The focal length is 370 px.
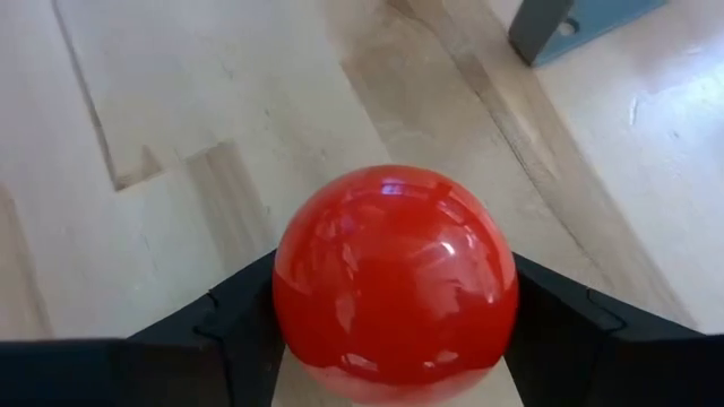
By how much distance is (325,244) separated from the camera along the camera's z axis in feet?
0.24

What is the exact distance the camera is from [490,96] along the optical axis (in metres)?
0.12

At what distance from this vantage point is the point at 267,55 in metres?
0.13

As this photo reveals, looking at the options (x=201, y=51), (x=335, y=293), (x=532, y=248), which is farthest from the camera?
(x=201, y=51)

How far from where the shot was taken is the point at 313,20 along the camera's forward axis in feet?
0.44

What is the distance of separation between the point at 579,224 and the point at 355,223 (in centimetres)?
7.9

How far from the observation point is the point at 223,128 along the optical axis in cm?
12.6

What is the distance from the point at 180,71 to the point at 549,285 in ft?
0.44

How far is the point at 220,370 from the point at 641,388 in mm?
63

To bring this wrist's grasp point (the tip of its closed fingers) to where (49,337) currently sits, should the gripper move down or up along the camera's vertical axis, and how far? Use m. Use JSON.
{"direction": "down", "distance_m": 0.023}

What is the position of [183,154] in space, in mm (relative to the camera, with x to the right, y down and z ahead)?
(-59, -16, 125)

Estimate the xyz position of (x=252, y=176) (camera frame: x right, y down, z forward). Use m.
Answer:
(-0.035, -0.008, 0.122)

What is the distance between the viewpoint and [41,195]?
4.86 inches

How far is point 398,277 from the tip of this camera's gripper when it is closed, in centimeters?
3.9

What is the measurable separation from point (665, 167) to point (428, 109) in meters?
0.08

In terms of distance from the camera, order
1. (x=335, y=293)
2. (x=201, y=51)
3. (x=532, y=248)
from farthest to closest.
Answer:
1. (x=201, y=51)
2. (x=532, y=248)
3. (x=335, y=293)

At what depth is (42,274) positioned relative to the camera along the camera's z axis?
0.12m

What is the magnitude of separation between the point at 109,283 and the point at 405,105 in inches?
4.39

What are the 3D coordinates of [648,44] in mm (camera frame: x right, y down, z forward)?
(100, -54, 126)

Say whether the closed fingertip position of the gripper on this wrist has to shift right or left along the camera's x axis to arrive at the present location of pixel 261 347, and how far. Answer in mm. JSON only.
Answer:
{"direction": "left", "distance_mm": 31}

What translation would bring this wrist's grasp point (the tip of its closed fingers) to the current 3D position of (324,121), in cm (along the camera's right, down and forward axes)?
(-2.2, -4.6, 1.6)

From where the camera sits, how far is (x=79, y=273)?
11.7cm

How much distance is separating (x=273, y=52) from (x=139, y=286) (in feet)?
0.30

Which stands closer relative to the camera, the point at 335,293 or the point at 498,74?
the point at 335,293

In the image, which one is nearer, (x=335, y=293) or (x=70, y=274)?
(x=335, y=293)

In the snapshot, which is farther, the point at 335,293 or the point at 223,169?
the point at 223,169

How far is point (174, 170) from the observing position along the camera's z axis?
0.404ft
